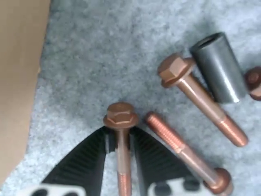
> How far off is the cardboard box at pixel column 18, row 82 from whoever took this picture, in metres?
0.087 metres
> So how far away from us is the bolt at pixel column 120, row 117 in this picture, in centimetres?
10.0 centimetres
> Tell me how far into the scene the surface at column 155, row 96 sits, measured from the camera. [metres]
0.114 metres
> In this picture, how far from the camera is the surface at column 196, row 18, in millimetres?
98 millimetres
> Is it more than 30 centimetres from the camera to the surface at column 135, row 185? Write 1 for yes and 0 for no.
0
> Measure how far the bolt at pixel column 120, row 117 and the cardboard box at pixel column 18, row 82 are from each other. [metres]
0.052 metres
